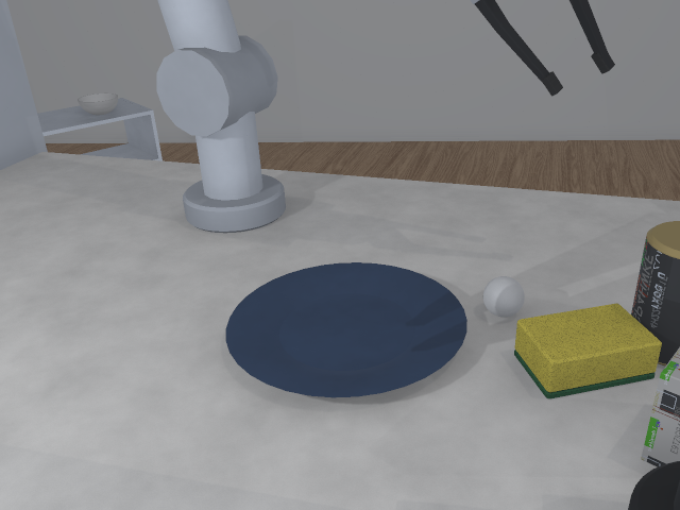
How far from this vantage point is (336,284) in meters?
0.675

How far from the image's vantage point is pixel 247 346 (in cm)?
57.6

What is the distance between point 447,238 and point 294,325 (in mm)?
254

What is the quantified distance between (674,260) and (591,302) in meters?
0.147

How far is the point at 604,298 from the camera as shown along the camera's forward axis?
0.640 metres

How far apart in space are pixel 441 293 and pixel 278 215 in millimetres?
292

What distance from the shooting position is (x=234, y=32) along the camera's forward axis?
0.766m

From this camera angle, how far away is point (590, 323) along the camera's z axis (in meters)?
0.535

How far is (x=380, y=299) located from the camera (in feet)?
2.142

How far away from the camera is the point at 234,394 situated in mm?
538

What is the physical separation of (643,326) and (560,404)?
102 millimetres

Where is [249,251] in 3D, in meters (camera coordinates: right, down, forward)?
(-0.108, -0.004, 0.773)

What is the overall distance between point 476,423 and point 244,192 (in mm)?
459

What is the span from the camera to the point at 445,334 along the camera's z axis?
57.7cm

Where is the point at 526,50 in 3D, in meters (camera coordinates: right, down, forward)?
(0.188, -0.207, 0.635)

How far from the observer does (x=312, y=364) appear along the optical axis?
561 millimetres

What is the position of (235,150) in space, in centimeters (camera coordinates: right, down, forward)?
(-12.9, -12.9, 80.0)
